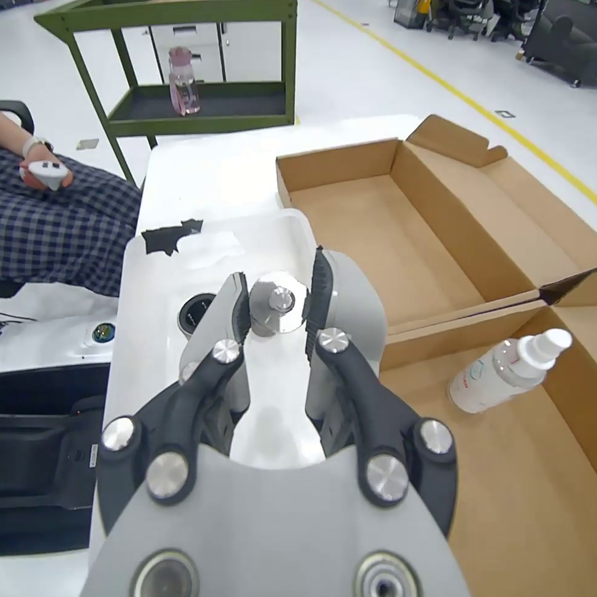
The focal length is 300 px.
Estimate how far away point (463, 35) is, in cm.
324.8
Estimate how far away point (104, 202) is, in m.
0.656
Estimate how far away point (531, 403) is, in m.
0.280
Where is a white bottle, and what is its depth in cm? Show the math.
Pixel: (513, 368)
Edges: (498, 344), (524, 391)
Apparent size = sqrt((524 - 498)^2 + (391 - 344)^2) = 54 px
Real size: about 3.8 cm
Distance from the camera = focal length * real size / apparent size = 300 * 3.8 / 54 = 21.1 cm
